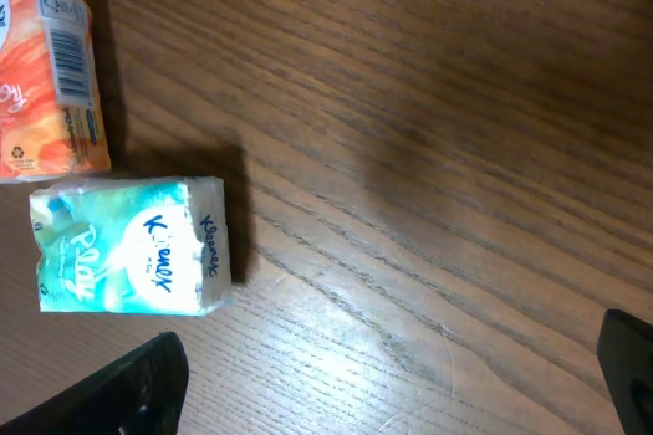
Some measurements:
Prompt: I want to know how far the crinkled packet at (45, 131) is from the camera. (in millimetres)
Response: About 154 mm

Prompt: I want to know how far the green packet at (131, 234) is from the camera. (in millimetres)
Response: About 147 mm

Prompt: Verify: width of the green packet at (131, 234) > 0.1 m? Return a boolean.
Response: False

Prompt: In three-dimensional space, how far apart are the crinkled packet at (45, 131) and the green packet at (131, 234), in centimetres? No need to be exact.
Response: About 6 cm

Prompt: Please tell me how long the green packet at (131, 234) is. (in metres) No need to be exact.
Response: About 0.07 m

